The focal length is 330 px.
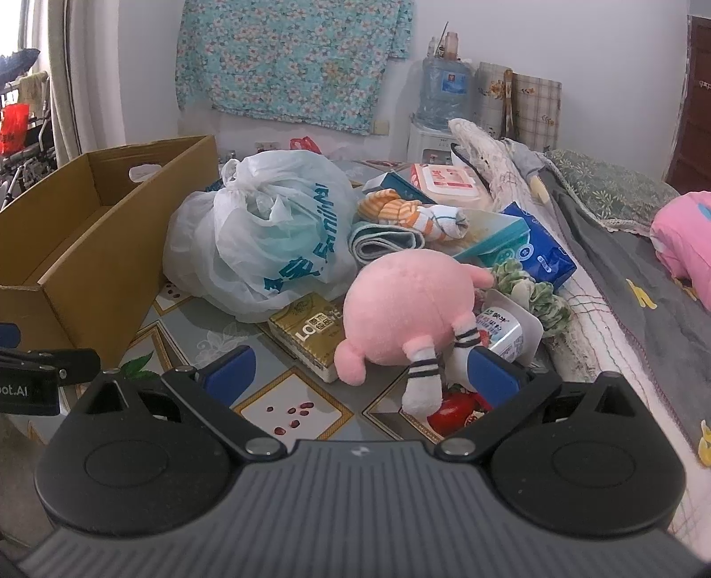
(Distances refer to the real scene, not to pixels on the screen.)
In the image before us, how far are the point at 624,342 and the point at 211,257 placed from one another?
1.278 feet

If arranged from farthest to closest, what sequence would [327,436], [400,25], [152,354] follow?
[400,25], [152,354], [327,436]

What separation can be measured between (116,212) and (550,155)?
0.799 m

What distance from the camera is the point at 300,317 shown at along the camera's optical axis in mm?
276

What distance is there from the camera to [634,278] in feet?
1.153

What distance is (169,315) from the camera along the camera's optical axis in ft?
0.988

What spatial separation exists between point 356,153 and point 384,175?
64.50 inches

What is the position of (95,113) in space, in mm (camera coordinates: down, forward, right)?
(-777, 1117, -1312)

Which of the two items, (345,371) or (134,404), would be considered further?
(345,371)

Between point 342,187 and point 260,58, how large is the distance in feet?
5.557

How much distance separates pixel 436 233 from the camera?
0.324m

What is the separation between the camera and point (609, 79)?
4.710 ft

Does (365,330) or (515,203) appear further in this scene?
(515,203)

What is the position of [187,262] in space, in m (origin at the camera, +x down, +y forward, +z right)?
(-0.008, 0.294, -0.167)

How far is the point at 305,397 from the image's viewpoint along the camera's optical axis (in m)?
0.244

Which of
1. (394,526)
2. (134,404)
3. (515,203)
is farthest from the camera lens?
(515,203)

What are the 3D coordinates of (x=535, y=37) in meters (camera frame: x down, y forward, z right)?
(-1.359, 1.378, 1.026)

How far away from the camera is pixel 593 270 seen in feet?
1.105

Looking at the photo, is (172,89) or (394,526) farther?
(172,89)

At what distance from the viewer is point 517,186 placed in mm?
437

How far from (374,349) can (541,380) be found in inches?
5.74

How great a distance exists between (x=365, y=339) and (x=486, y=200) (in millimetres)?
318

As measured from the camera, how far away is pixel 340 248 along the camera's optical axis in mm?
311
